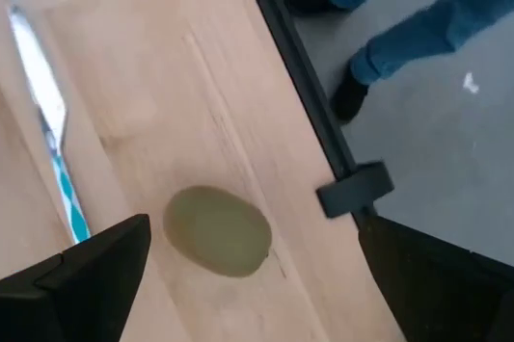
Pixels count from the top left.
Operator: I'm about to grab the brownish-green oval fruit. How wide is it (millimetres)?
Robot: 46 millimetres
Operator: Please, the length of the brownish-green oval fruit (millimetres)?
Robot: 72 millimetres
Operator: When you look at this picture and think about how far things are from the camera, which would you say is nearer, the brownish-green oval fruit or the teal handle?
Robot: the brownish-green oval fruit
